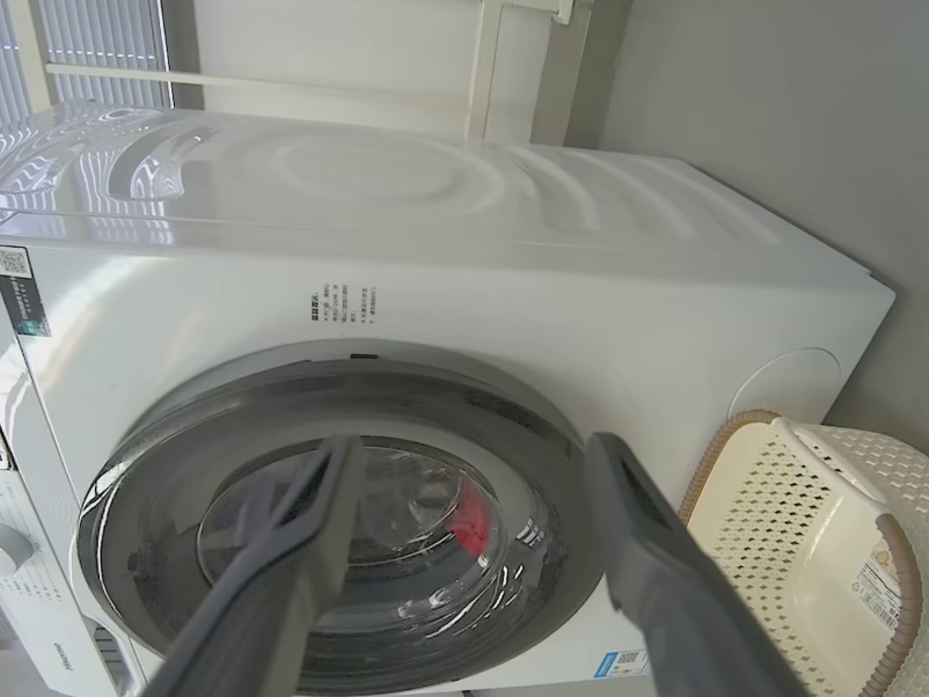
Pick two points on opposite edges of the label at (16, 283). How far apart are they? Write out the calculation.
Real size ≈ 6.0 cm
Opposite edges: (6, 247), (32, 335)
Size in the image = √((32 − 6)² + (335 − 247)²) = 92 px
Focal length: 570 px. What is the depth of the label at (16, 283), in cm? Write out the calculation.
Distance from the camera = focal length × real size / size in the image = 570 × 6.0 / 92 = 37.2 cm
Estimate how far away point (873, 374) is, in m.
0.512
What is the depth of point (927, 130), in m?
0.462
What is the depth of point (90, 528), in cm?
44.2
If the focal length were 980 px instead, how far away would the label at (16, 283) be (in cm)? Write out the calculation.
Distance from the camera = focal length × real size / size in the image = 980 × 6.0 / 92 = 63.9 cm
